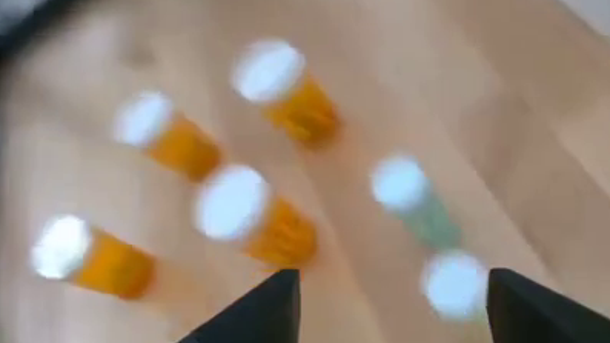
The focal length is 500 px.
As far as I can tell, the white cap near (62, 248) is 14 in from the camera.
The width of the round cap near (235, 194) is 2 in.
